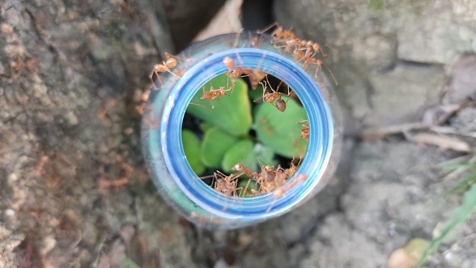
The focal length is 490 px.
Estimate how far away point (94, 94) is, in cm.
8.5
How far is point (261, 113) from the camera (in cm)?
9.4
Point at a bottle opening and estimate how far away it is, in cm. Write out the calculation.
Location: (244, 132)
Endpoints: (238, 64), (249, 195)
Size in pixels = sqrt((249 - 238)**2 + (195 - 64)**2) = 131 px
Actual size ~ 2.5 cm
Distance from the camera = focal length * actual size / size in pixels = 490 * 2.5 / 131 = 9.4 cm
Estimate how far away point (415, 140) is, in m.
0.096
